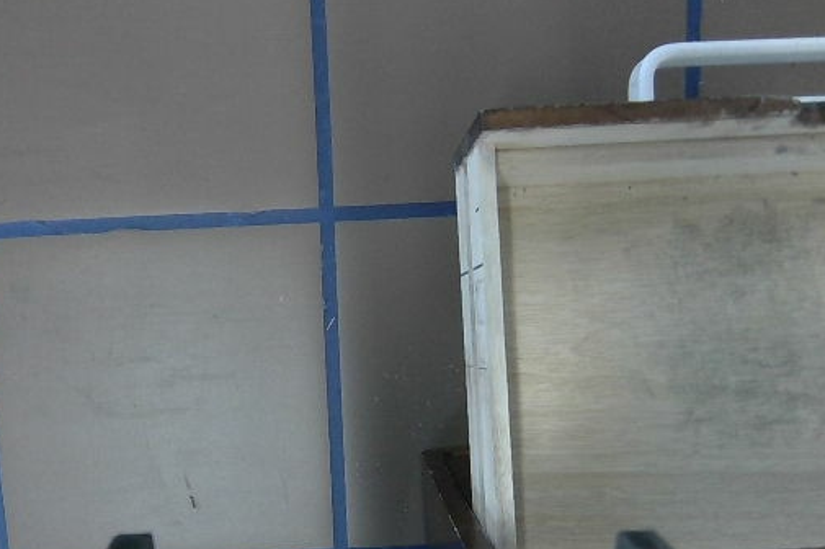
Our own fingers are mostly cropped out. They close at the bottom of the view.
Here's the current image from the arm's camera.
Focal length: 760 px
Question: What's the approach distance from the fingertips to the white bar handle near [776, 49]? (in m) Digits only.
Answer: 0.240

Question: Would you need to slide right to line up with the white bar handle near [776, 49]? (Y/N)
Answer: Y

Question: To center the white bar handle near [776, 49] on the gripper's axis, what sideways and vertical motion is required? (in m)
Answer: right: 0.195, up: 0.138

